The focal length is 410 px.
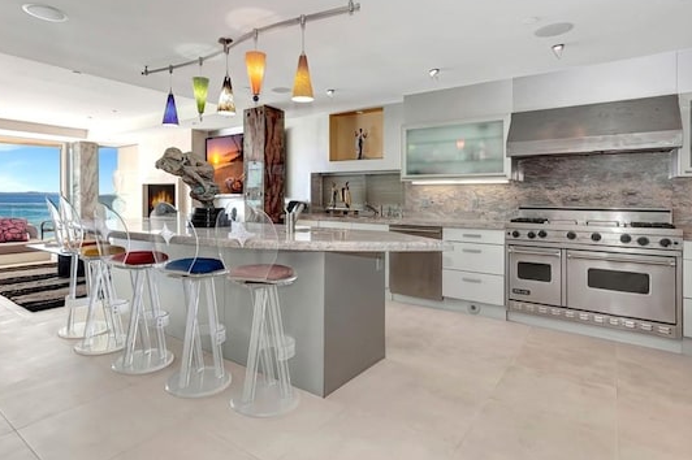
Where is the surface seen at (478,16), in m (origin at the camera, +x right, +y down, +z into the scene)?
(0.86, -1.41, 2.78)

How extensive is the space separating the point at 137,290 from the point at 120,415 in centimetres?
88

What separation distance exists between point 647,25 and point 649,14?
176 millimetres

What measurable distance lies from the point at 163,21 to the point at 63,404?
251cm

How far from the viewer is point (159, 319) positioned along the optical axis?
8.90 feet

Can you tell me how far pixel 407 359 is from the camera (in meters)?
2.98

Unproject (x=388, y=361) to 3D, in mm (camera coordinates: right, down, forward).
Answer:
(296, 948, 2911)

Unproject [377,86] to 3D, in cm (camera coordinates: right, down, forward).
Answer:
(33, -155, 445)

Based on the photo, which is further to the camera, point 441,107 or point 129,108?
point 129,108

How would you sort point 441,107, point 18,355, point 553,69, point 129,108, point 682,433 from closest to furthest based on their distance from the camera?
1. point 682,433
2. point 18,355
3. point 553,69
4. point 441,107
5. point 129,108

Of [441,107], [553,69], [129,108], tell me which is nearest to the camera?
[553,69]

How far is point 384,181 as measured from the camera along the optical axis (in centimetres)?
554

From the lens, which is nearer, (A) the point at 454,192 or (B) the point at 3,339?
(B) the point at 3,339

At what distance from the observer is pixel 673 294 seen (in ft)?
10.7

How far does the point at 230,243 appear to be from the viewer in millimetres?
2114

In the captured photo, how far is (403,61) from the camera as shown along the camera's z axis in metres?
3.66

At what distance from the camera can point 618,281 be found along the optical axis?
11.5ft

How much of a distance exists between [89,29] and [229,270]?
214 centimetres

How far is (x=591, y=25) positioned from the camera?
2.93m

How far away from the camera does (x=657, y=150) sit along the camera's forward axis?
3.69 meters

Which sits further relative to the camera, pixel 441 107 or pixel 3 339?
pixel 441 107

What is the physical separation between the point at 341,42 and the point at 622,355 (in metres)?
3.21

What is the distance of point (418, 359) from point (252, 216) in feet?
5.21
